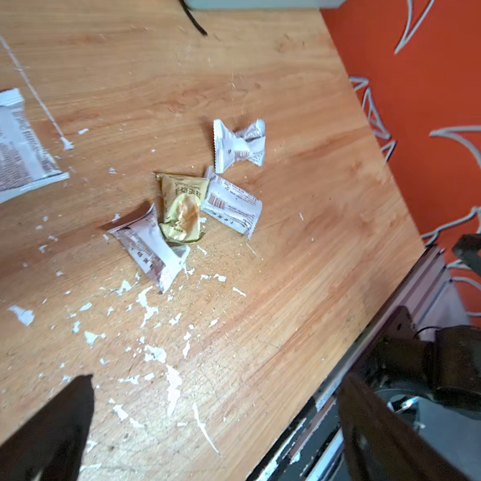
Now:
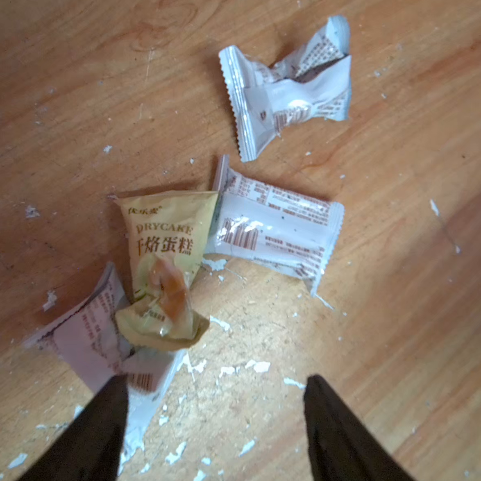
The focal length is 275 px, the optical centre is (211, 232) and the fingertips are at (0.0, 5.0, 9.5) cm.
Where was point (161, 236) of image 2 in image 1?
[188, 187]
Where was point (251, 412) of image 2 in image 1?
[216, 303]
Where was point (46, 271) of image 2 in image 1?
[116, 202]
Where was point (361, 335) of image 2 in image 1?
[270, 272]
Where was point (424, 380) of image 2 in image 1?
[300, 303]
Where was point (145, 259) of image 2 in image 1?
[179, 197]
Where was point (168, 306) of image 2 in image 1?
[184, 225]
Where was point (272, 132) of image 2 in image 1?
[232, 160]
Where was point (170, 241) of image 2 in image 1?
[192, 190]
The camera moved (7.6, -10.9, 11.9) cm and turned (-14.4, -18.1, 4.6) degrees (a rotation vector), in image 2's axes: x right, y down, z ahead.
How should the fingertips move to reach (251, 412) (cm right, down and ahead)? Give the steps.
Match in image 1: (216, 303)
Lens distortion: small
With the camera's turn undone = (216, 303) rotated by (14.4, 18.1, -4.6) degrees = (308, 230)
Parallax in y = 230 - 412 = -182 px
Pixels from centre = 230 - 232 = -2 px
Depth = (focal length * move down - pixels from centre * move ahead) / parallax = (275 * (-10.9) - (-2) * 11.9) / (-182) = (-2997.5 - (-23.8)) / (-182) = -2973.7 / (-182) = 16.3 cm
Right of the camera ~ 2.4 cm
Down from the camera ~ 10.0 cm
From the fingertips = (right, down, depth) - fingertips = (2.4, 10.0, 16.3) - (0.0, 5.0, 9.5) = (2.4, 5.0, 6.8) cm
Between the fingers? no
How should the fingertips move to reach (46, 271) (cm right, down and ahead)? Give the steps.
Match in image 1: (116, 202)
Lens distortion: small
With the camera's turn undone = (116, 202) rotated by (14.4, 18.1, -4.6) degrees = (199, 136)
Parallax in x = 199 - 46 = 153 px
Pixels from centre = 199 - 211 = -12 px
Depth = (focal length * move right - pixels from centre * move ahead) / parallax = (275 * 7.6 - (-12) * 11.9) / 153 = (2090 - (-142.8)) / 153 = 2232.8 / 153 = 14.6 cm
Right of the camera ~ -8.8 cm
Down from the camera ~ 1.9 cm
From the fingertips = (right, down, depth) - fingertips = (-8.8, 1.9, 14.6) - (0.0, 5.0, 9.5) = (-8.8, -3.1, 5.1) cm
Between the fingers? no
